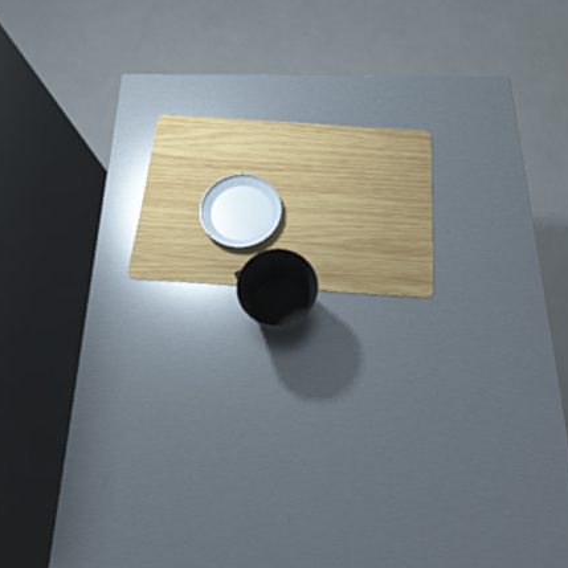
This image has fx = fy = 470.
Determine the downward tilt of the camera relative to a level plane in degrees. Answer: Approximately 71°
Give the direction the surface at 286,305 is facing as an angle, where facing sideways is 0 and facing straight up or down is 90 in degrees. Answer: Approximately 90°
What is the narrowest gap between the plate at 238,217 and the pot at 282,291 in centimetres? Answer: Approximately 8 centimetres
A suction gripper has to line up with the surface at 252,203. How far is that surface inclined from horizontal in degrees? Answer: Approximately 0°
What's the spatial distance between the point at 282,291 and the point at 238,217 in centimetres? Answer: Approximately 19 centimetres
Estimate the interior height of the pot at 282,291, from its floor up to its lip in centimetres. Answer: Approximately 11 centimetres
